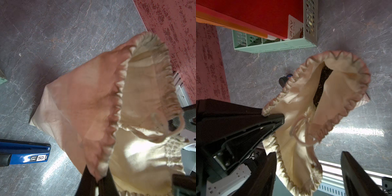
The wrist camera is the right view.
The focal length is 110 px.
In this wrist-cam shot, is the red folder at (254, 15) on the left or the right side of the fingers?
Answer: Left.
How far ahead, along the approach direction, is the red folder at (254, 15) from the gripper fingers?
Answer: Approx. 8.2in.
